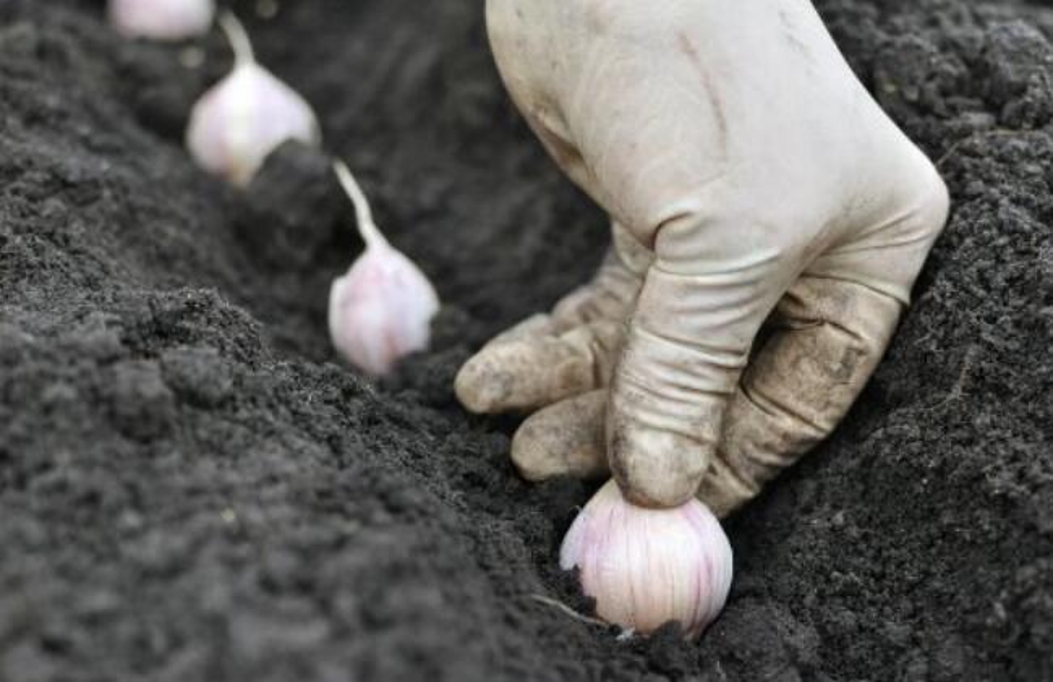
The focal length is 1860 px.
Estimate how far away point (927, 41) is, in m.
0.41
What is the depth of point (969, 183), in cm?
38.0
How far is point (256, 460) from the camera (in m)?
0.32
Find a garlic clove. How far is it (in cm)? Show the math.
Location: (378, 298)
Edges: (345, 166), (387, 371)
Size in pixels = √((387 − 345)² + (371 − 166)²) = 209 px
True size ≈ 4.7 cm
Distance from the camera = focal length × true size / size in pixels = 1860 × 4.7 / 209 = 41.8 cm
